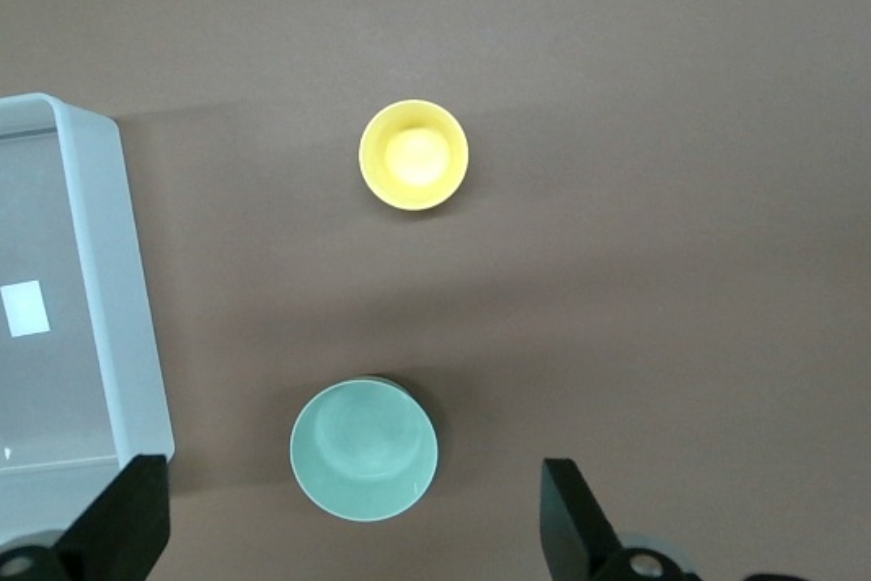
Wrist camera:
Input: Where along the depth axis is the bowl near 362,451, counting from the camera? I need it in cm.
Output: 55.3 centimeters
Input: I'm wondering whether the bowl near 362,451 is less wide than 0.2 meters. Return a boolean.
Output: true
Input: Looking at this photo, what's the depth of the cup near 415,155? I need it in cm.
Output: 50.1 centimeters
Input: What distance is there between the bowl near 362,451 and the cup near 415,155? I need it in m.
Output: 0.262 meters
